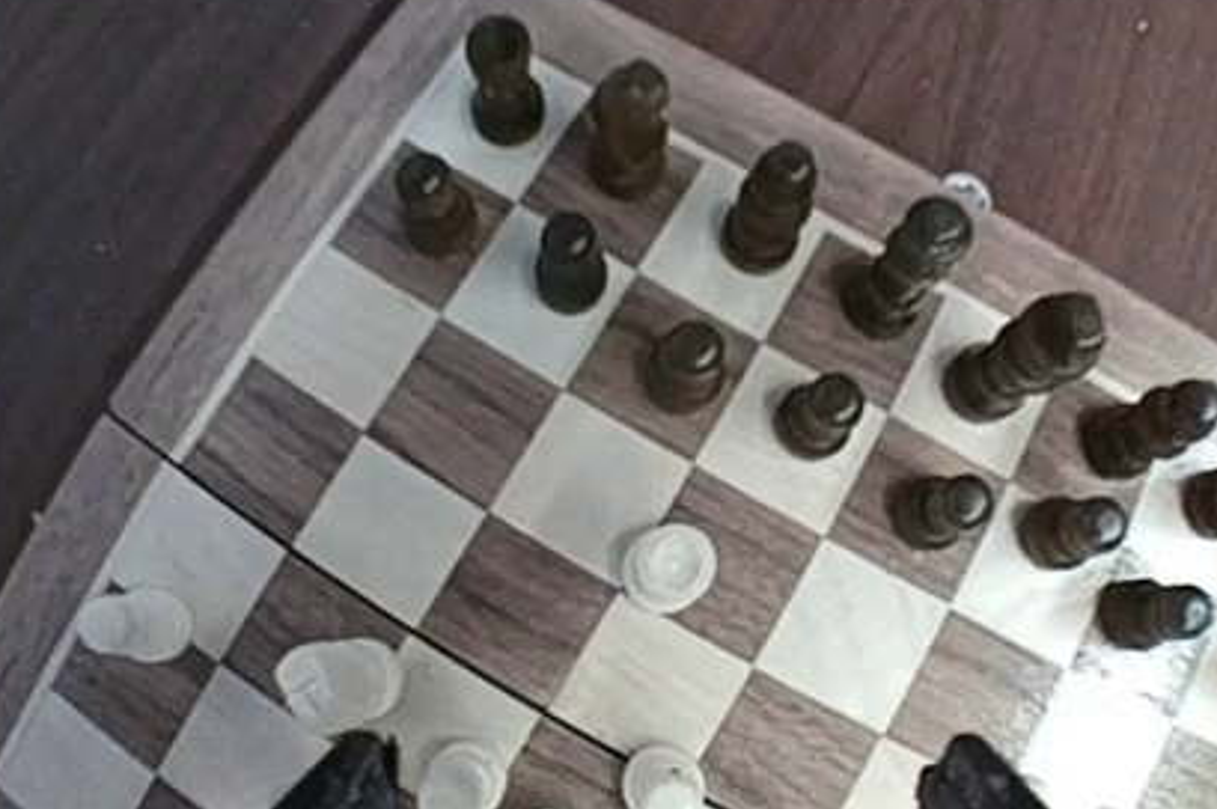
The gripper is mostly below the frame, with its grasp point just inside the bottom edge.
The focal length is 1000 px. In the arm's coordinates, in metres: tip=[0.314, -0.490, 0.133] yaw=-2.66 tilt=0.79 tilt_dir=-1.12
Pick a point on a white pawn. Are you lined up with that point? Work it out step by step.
White pawn: at (144, 626)
Spot straight below the gripper: (649, 718)
Offset right in the image ≈ -0.104 m
Offset up in the image ≈ 0.011 m
Image right, in the arm's axes = (cos(yaw), sin(yaw)) = (cos(-2.66), sin(-2.66)) = (-0.886, -0.463)
Image up, in the arm's axes = (-sin(yaw), cos(yaw)) = (0.463, -0.886)
Move = offset right * image right + offset up * image up = -0.104 * (-0.886, -0.463) + 0.011 * (0.463, -0.886) = (0.097, 0.038) m
New position = tip + move = (0.314, -0.490) + (0.097, 0.038) = (0.411, -0.452) m
Distance to move = sqrt(0.097^2 + 0.038^2) = 0.104 m
Lined up (within 0.02 m)? 0.104 >= 0.02, so no
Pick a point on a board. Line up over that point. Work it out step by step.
Board: at (364, 441)
Spot straight below the gripper: (649, 718)
Offset right in the image ≈ -0.059 m
Offset up in the image ≈ 0.053 m
Image right, in the arm's axes = (cos(yaw), sin(yaw)) = (cos(-2.66), sin(-2.66)) = (-0.886, -0.463)
Image up, in the arm's axes = (-sin(yaw), cos(yaw)) = (0.463, -0.886)
Move = offset right * image right + offset up * image up = -0.059 * (-0.886, -0.463) + 0.053 * (0.463, -0.886) = (0.077, -0.020) m
New position = tip + move = (0.314, -0.490) + (0.077, -0.020) = (0.391, -0.510) m
Distance to move = sqrt(0.077^2 + (-0.020)^2) = 0.080 m
Lined up to begin with (within 0.02 m)? 0.080 >= 0.02, so no
